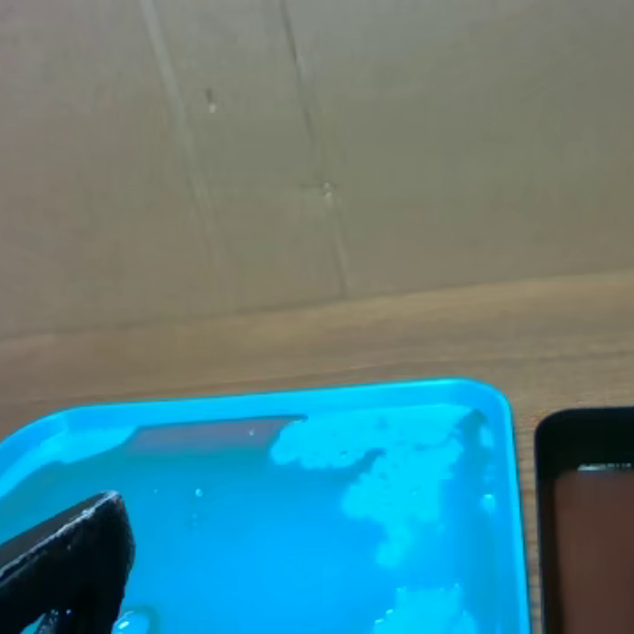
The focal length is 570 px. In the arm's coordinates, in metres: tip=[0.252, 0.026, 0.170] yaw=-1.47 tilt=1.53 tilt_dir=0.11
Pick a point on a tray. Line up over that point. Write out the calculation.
Tray: pixel (268, 400)
Spot straight below the gripper: below the picture
Error right in the picture ~ -0.142 m
Error up in the picture ~ 0.313 m
Picture right, in the arm's axes = (cos(yaw), sin(yaw)) = (cos(-1.47), sin(-1.47)) = (0.101, -0.995)
Picture up, in the arm's axes = (-sin(yaw), cos(yaw)) = (0.995, 0.101)
Move = error right * picture right + error up * picture up = -0.142 * (0.101, -0.995) + 0.313 * (0.995, 0.101) = (0.297, 0.173) m
New position = tip + move = (0.252, 0.026) + (0.297, 0.173) = (0.549, 0.199) m
Length of the move = sqrt(0.297**2 + 0.173**2) = 0.344 m
Lined up before moving (within 0.02 m)? 0.344 >= 0.02, so no
